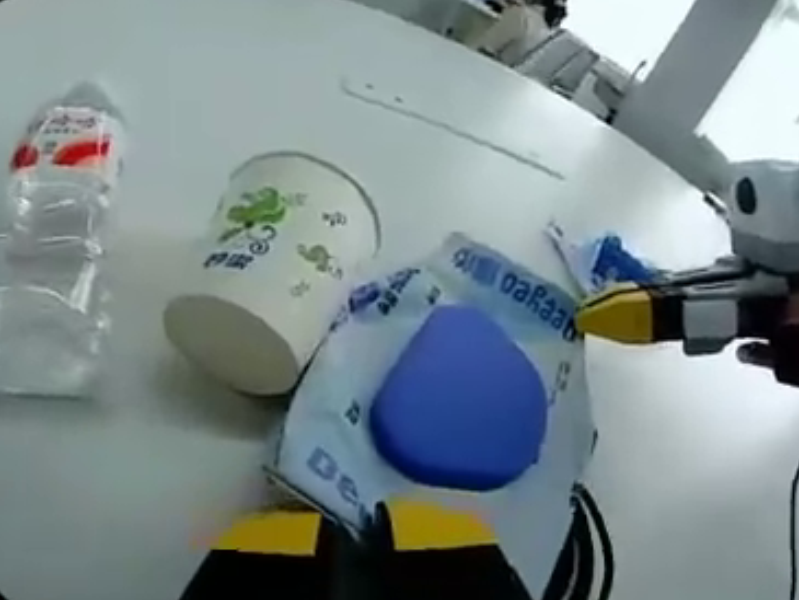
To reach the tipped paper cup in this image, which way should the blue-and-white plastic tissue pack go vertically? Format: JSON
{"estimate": "up"}
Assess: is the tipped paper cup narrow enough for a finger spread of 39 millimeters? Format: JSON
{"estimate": false}
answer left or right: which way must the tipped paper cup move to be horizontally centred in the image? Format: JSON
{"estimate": "right"}
